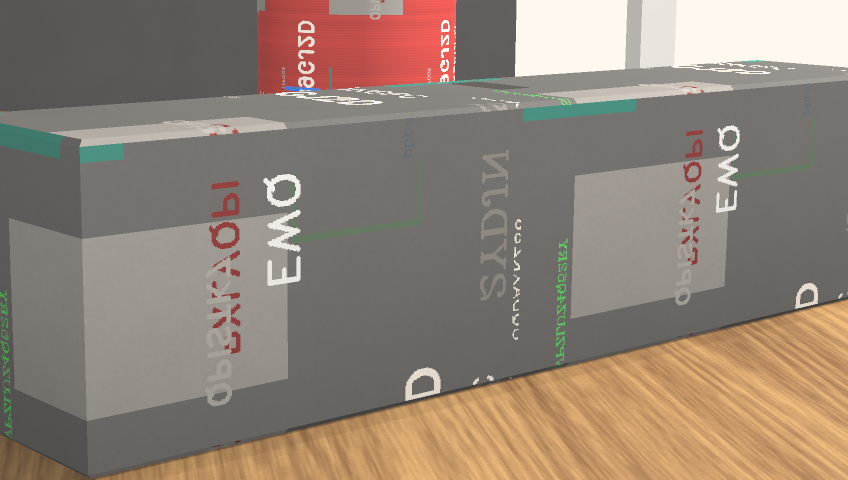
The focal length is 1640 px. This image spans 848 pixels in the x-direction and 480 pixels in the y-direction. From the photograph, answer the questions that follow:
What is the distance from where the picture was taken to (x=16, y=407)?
0.731 ft

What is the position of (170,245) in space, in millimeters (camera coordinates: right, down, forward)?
(-33, 1, 213)

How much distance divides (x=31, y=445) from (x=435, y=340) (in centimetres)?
6.2

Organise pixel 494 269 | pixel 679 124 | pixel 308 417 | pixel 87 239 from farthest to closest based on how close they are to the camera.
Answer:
pixel 679 124, pixel 494 269, pixel 308 417, pixel 87 239

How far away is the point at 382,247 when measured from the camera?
9.36 inches

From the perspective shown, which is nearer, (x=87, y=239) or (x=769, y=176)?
(x=87, y=239)

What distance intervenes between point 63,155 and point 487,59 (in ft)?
2.147

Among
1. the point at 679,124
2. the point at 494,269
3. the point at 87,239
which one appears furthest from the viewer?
the point at 679,124

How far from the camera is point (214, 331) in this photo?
8.66 inches

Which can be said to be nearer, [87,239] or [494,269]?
[87,239]

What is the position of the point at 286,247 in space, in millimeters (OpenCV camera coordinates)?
(-19, 1, 226)

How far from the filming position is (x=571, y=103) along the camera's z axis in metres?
0.260

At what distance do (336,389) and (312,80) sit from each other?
0.164 meters

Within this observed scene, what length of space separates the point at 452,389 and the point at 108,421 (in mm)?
61

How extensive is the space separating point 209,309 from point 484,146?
53mm

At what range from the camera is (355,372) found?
0.238 meters

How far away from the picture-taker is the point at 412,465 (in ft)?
0.716

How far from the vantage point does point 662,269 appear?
28.1 centimetres

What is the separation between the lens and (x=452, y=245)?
247 millimetres

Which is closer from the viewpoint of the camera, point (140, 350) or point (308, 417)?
point (140, 350)

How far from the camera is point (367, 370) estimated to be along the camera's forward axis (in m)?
0.239

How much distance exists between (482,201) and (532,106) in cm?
1.7

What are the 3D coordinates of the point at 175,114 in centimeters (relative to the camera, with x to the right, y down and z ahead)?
(-3.5, -1.8, 23.1)
